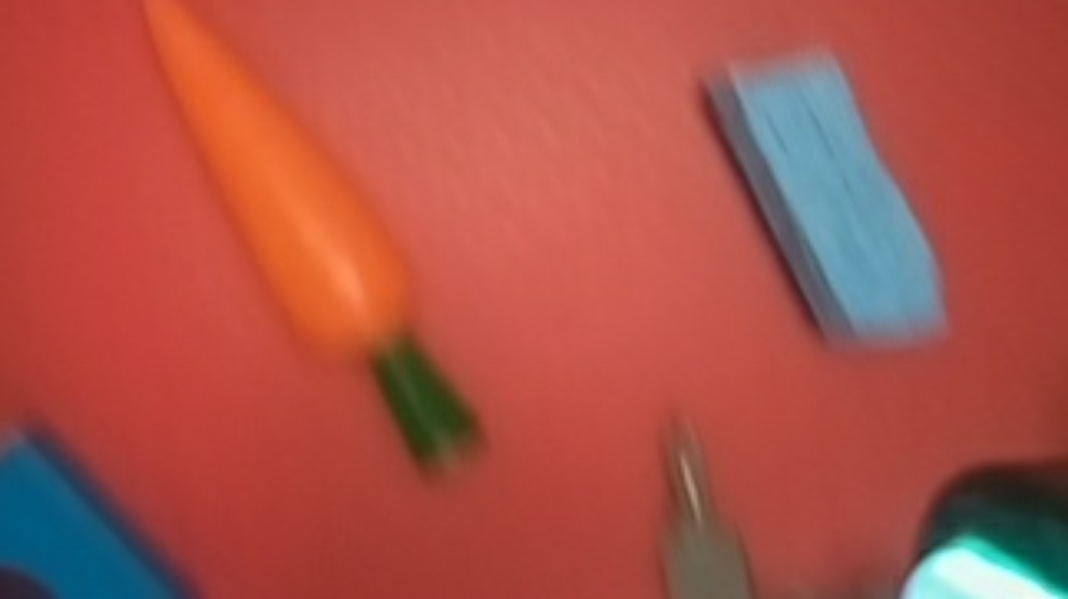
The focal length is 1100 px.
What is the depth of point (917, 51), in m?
0.267
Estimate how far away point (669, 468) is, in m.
0.265
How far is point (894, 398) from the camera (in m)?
0.268
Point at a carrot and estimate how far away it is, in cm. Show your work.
Pixel: (286, 203)
Opposite edges: (252, 250), (358, 189)
Apparent span = √((358 − 252)² + (250 − 189)²) = 122 px
Physical span ≈ 2.8 cm
Depth = focal length × physical span / apparent span = 1100 × 2.8 / 122 = 25.2 cm
